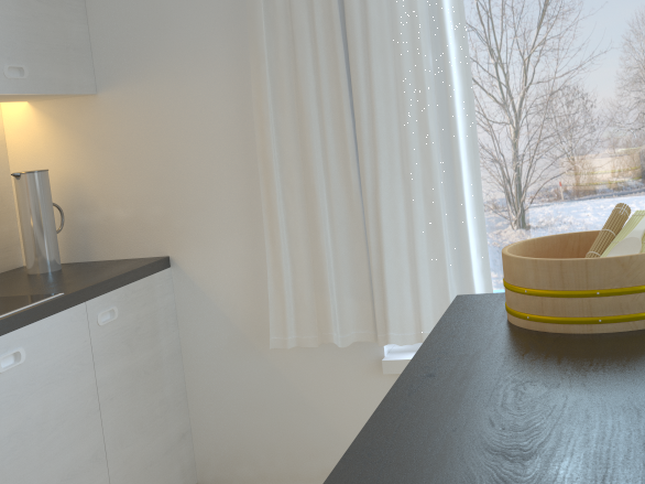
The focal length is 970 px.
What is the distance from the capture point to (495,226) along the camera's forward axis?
10.9ft

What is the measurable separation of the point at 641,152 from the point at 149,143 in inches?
67.3

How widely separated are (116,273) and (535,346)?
187cm

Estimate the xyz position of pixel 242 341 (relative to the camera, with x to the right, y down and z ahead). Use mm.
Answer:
(-284, 355, 3535)

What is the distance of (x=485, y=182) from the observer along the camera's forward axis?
330 centimetres

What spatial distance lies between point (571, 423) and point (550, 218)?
2.05m

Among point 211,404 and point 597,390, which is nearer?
point 597,390

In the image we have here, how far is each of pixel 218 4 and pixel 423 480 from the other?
2.52 meters

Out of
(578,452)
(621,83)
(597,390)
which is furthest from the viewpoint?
(621,83)

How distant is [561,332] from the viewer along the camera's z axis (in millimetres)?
1771

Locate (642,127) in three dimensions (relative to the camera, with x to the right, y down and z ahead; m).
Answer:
(1.05, -0.38, 3.13)

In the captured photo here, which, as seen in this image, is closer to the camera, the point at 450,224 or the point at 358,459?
the point at 358,459

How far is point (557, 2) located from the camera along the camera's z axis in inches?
124

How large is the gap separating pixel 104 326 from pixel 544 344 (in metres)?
1.76

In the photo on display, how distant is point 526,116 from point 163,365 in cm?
152

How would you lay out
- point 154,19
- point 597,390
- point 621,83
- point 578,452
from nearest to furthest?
point 578,452 → point 597,390 → point 621,83 → point 154,19

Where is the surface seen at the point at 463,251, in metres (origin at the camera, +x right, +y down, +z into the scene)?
(0.46, 0.03, 3.17)

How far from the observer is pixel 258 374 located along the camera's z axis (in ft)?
11.6

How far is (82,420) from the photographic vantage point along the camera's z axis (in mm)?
2942

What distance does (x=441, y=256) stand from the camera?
3.17 meters

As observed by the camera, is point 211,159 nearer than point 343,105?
No

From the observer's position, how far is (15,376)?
2649 millimetres

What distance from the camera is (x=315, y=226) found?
129 inches
